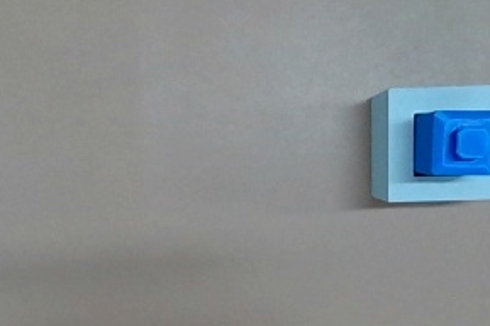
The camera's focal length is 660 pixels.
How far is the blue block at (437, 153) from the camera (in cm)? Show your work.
Actual size ≈ 9.0 cm
Edges: (437, 87), (437, 201)
Apparent size = 201 - 87 = 114 px
Distance = focal length × actual size / apparent size = 660 × 9.0 / 114 = 52.1 cm
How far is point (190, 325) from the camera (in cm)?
63.1
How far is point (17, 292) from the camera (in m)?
0.632
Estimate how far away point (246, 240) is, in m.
0.616
